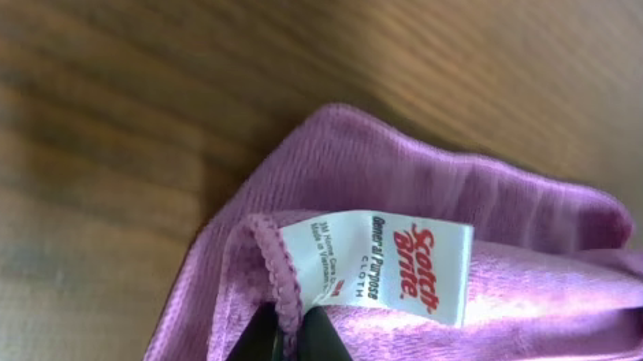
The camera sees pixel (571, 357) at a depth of 24 cm.
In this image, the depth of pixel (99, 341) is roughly 13 cm.
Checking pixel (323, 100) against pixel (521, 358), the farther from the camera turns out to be pixel (521, 358).
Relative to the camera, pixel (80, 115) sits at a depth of 11 cm.
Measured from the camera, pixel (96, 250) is 12 cm away.
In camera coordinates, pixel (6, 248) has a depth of 11 cm.
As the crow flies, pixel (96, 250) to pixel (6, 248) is 2 cm.
